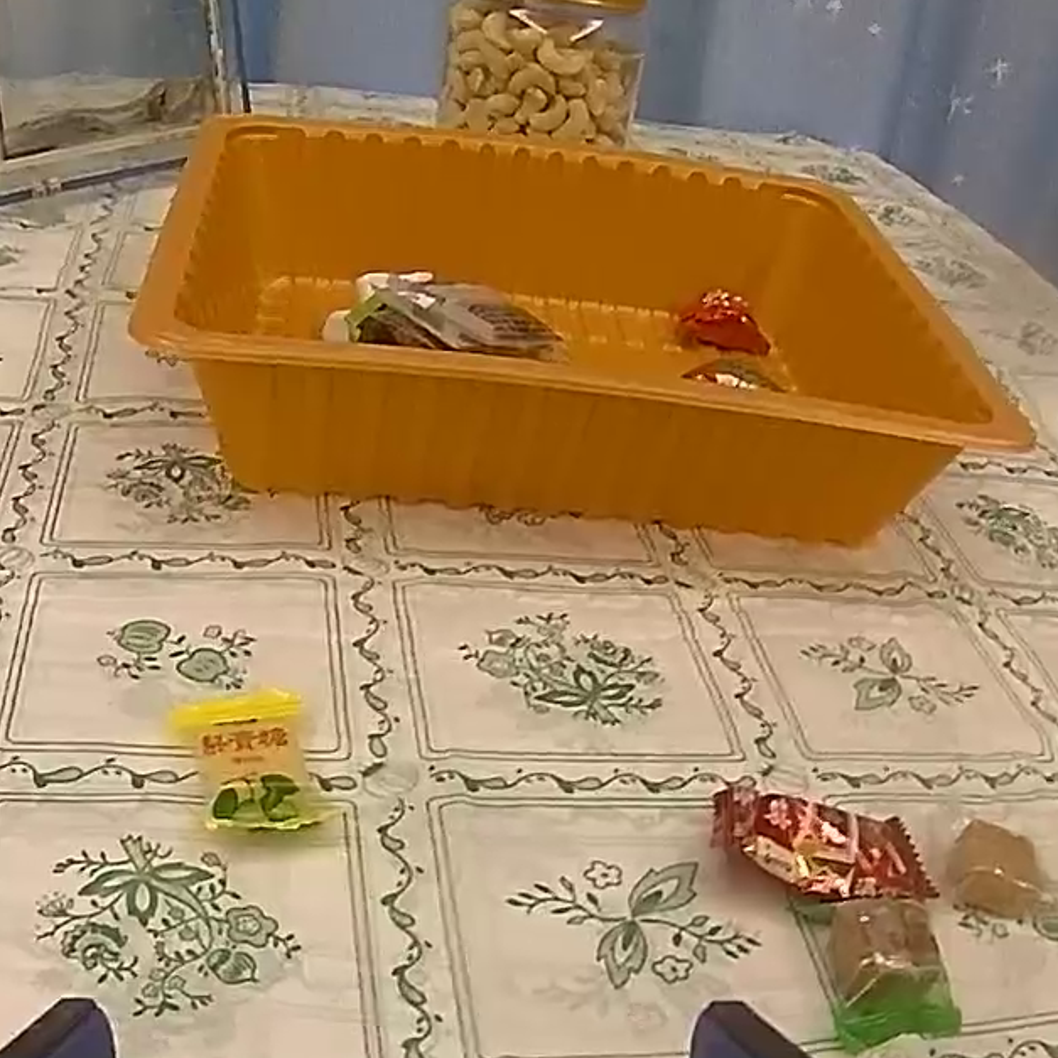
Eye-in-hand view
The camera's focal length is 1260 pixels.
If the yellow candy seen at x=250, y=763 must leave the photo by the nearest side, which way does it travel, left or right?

left

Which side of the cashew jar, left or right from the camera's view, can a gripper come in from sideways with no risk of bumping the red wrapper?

left

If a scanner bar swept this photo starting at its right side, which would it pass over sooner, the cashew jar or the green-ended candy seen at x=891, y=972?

the green-ended candy

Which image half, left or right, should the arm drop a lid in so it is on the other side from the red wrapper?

left

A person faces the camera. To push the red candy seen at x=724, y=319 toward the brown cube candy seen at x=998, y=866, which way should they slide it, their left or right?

left

